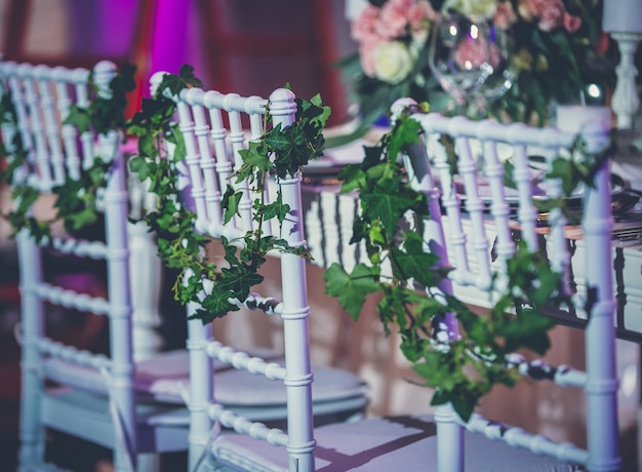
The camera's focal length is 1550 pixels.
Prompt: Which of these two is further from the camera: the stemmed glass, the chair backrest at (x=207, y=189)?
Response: My answer is the stemmed glass.

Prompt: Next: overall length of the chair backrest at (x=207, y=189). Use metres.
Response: It comes to about 0.48m.

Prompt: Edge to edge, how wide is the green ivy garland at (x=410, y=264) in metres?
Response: My estimate is 0.31m.

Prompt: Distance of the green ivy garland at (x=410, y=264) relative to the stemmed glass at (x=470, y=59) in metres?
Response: That's roughly 0.68m.

